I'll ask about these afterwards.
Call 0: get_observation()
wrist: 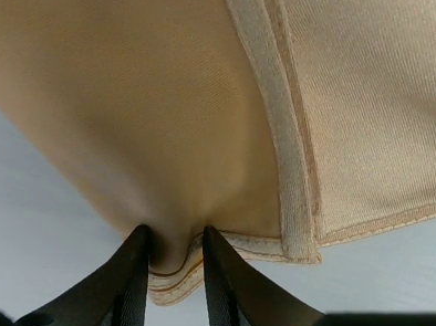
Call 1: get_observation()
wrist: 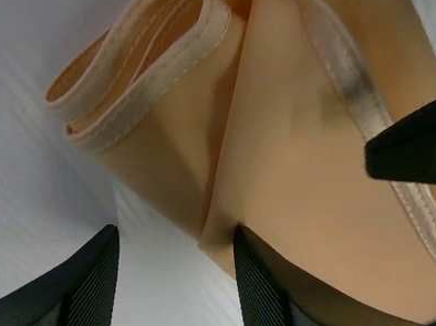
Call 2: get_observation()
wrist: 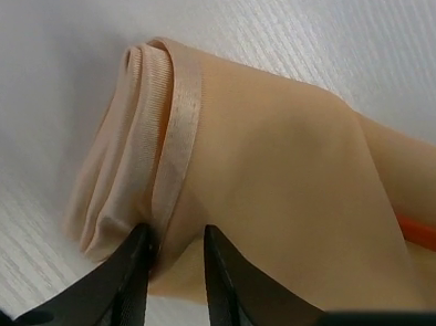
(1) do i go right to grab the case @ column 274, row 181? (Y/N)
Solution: Y.
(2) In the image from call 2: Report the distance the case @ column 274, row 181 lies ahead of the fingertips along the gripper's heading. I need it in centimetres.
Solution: 1.9 cm.
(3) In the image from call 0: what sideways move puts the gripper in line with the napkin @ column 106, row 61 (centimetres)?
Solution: Left 1.6 cm.
